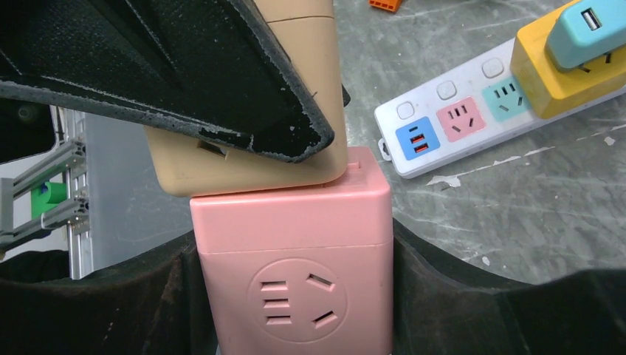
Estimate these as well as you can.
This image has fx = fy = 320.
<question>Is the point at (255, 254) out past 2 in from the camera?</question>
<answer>Yes.</answer>
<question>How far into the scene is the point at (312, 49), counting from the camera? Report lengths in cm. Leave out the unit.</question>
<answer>8.1</answer>
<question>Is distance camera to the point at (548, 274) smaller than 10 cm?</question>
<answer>No.</answer>
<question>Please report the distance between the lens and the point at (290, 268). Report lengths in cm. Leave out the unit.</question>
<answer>9.5</answer>
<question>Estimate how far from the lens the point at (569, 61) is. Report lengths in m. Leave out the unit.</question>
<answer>0.193</answer>
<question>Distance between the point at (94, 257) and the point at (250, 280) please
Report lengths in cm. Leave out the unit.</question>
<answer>65.2</answer>
